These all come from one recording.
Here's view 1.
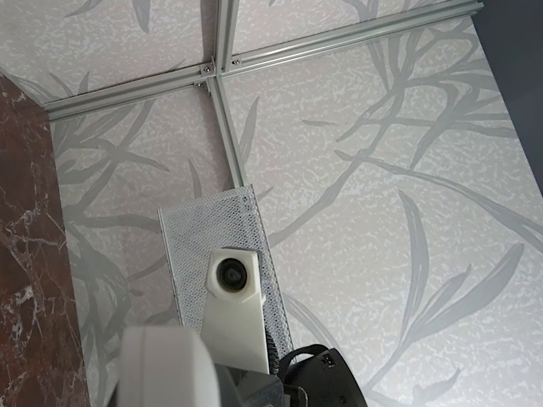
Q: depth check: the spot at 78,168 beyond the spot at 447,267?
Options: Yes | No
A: No
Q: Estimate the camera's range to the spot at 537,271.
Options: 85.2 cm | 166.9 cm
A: 85.2 cm
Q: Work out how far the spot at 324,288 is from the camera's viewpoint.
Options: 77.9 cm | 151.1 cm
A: 77.9 cm
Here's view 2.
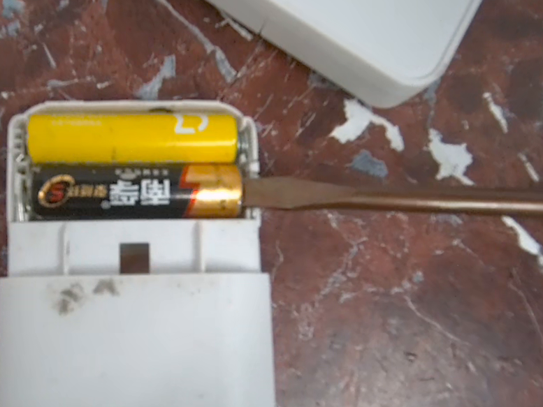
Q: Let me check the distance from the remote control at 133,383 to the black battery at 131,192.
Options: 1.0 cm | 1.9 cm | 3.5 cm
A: 3.5 cm
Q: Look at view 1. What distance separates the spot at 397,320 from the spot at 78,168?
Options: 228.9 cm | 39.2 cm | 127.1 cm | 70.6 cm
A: 70.6 cm
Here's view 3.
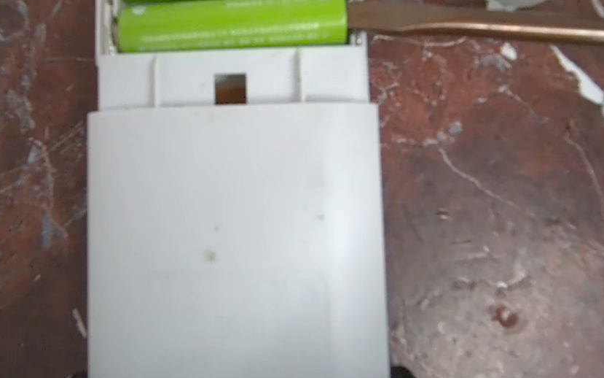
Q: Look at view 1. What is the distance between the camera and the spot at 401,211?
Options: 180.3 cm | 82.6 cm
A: 82.6 cm
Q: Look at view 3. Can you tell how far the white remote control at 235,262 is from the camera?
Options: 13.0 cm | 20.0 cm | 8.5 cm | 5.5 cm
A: 8.5 cm
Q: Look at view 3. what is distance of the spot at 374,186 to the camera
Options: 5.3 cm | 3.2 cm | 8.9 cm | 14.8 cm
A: 8.9 cm
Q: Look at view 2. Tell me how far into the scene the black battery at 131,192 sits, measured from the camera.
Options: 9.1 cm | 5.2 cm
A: 9.1 cm
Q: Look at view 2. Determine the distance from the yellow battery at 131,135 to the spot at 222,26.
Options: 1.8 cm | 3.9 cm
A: 3.9 cm
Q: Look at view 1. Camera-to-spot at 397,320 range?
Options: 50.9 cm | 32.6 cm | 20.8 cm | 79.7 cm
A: 79.7 cm
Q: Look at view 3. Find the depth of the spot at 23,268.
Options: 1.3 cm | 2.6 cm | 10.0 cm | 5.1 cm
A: 10.0 cm
